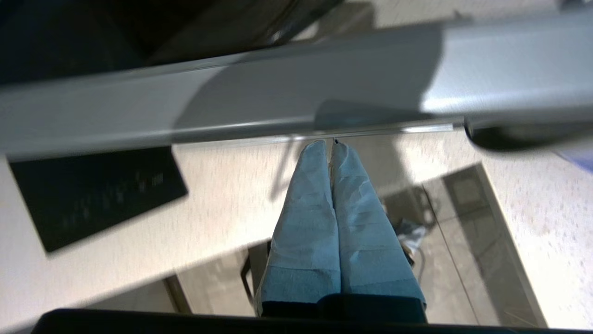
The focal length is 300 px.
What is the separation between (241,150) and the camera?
1.373ft

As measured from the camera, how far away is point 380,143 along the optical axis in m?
0.37

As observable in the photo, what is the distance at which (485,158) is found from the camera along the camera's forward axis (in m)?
0.34

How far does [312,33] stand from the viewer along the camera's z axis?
38.6cm
